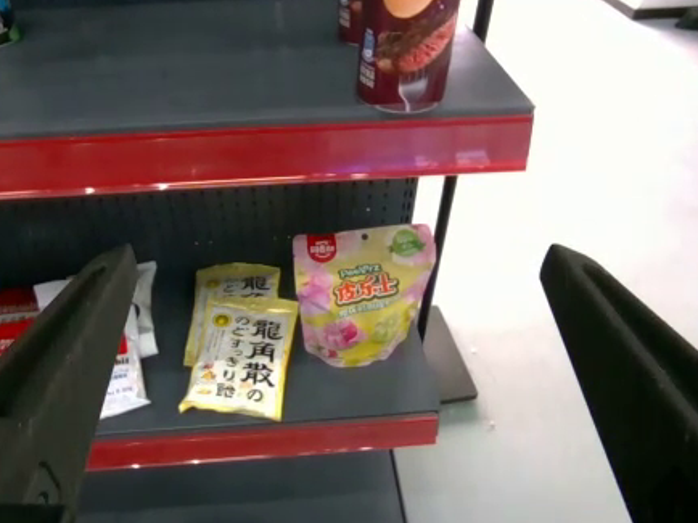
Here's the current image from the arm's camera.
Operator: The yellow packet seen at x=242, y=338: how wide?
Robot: Approximately 12.3 cm.
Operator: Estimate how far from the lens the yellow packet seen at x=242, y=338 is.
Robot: Approximately 76.5 cm.
